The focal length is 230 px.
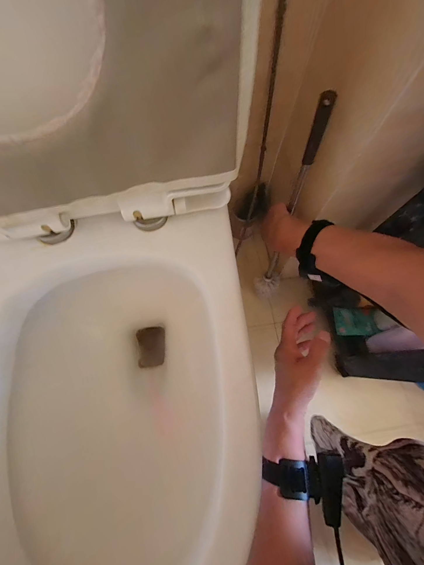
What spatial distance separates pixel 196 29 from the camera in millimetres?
154

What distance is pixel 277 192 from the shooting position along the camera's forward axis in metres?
0.631

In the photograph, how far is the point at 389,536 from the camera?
0.832 ft

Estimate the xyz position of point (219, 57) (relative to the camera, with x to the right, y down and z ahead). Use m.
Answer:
(0.006, -0.166, 0.168)

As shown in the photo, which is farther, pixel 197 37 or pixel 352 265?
pixel 352 265

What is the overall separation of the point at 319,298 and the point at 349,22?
20.16 inches

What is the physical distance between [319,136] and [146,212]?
0.282 m

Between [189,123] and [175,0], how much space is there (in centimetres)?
7.0

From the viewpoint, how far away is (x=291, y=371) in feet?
1.024

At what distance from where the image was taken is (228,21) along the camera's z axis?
0.153 metres

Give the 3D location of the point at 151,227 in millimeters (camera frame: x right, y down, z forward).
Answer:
(-83, -75, 311)

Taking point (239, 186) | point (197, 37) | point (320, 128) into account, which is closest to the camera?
point (197, 37)

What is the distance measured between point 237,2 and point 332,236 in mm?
246

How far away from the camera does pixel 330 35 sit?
360mm

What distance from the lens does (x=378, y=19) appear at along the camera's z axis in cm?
30.3

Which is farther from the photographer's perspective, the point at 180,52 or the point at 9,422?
the point at 9,422

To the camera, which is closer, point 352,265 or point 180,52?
point 180,52

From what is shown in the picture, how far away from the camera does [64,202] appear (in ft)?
0.797

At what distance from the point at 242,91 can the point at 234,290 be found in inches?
7.61

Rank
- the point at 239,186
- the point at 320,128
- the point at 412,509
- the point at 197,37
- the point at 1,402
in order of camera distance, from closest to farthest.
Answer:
the point at 197,37 → the point at 412,509 → the point at 1,402 → the point at 320,128 → the point at 239,186

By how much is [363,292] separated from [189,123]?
281 mm

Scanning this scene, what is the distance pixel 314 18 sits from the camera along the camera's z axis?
360 mm

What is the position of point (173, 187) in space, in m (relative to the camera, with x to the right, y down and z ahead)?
(-0.044, -0.108, 0.258)
